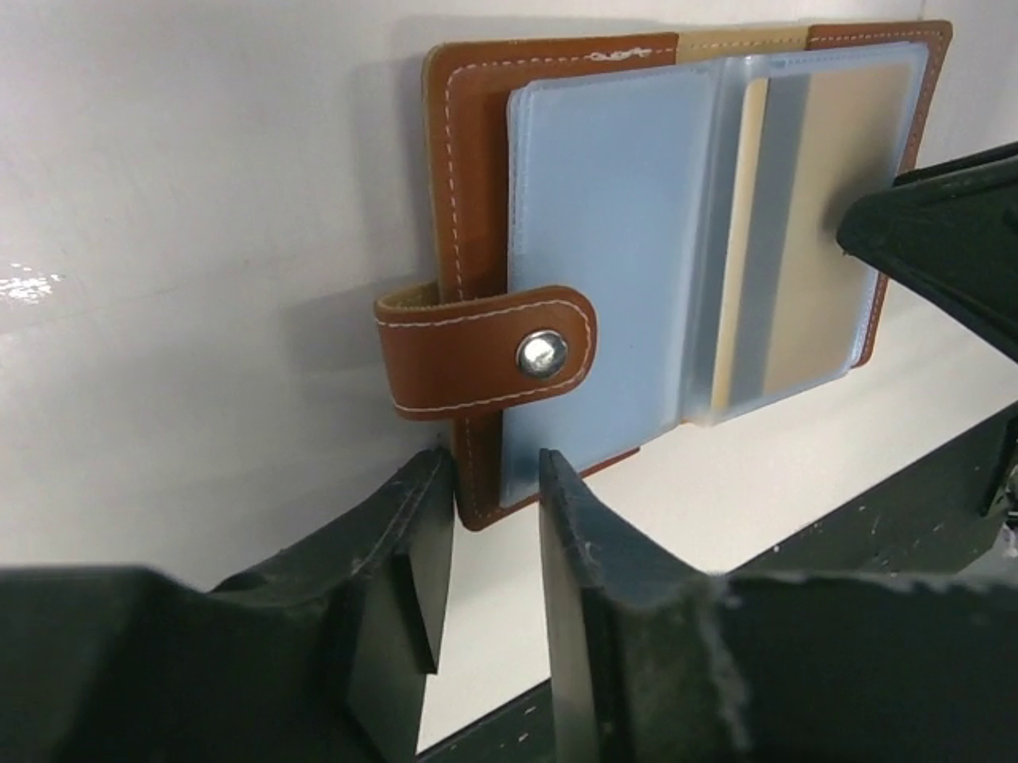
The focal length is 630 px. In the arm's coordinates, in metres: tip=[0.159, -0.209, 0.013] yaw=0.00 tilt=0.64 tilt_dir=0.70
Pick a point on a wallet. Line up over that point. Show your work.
Wallet: at (691, 293)
Spot straight below the gripper: (496, 455)
Offset right in the picture ≈ 0.052 m
Offset up in the picture ≈ 0.033 m
Picture right, in the arm's axes = (cos(yaw), sin(yaw)) = (cos(0.00), sin(0.00)) = (1.000, 0.000)
Picture up, in the arm's axes = (-sin(yaw), cos(yaw)) = (0.000, 1.000)
Move = offset right × picture right + offset up × picture up = 0.052 × (1.000, 0.000) + 0.033 × (0.000, 1.000) = (0.052, 0.033) m
New position = tip + move = (0.159, -0.209) + (0.052, 0.033) = (0.211, -0.176) m
Length of the move = √(0.052² + 0.033²) = 0.062 m
Lined up to begin with (within 0.02 m)? 0.062 ≥ 0.02, so no
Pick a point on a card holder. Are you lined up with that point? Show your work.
Card holder: at (450, 333)
Spot straight below the gripper: (496, 455)
Offset right in the picture ≈ -0.018 m
Offset up in the picture ≈ 0.043 m
Picture right, in the arm's axes = (cos(yaw), sin(yaw)) = (cos(0.00), sin(0.00)) = (1.000, 0.000)
Picture up, in the arm's axes = (-sin(yaw), cos(yaw)) = (0.000, 1.000)
Move = offset right × picture right + offset up × picture up = -0.018 × (1.000, 0.000) + 0.043 × (0.000, 1.000) = (-0.018, 0.043) m
New position = tip + move = (0.159, -0.209) + (-0.018, 0.043) = (0.141, -0.166) m
Length of the move = √((-0.018)² + 0.043²) = 0.047 m
Lined up (within 0.02 m)? 0.047 ≥ 0.02, so no
